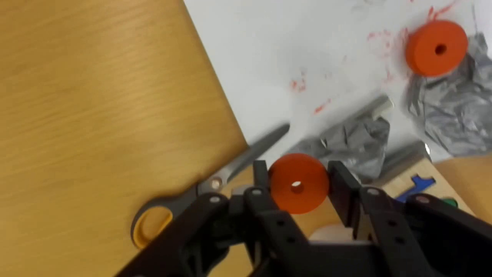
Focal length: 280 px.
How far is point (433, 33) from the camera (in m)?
0.187
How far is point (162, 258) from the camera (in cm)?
8.6
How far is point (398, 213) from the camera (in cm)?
10.3
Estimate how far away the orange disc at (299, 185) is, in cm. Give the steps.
Actual size ≈ 3.6 cm
Endpoints: (297, 153), (301, 213)
Apparent size = √((301 - 297)² + (213 - 153)²) = 60 px
Distance = focal length · actual size / apparent size = 280 · 3.6 / 60 = 16.8 cm
